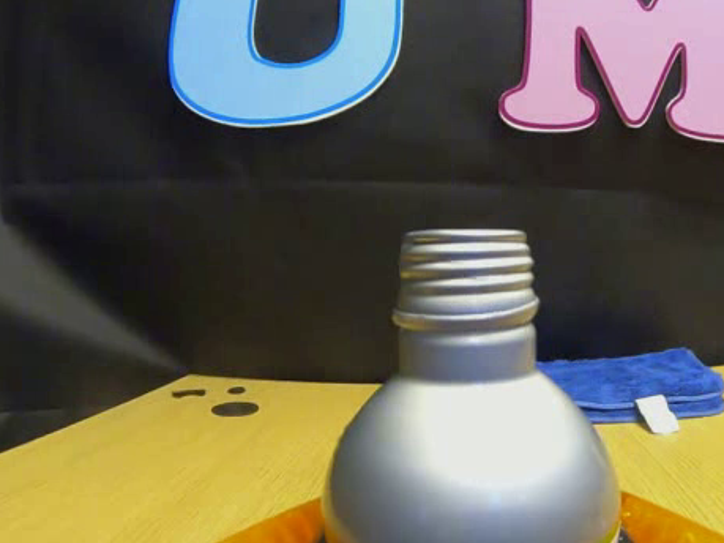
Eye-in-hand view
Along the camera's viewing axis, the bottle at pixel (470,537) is 7 centimetres out.
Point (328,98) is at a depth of 44 centimetres.
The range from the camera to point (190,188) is 48 centimetres.
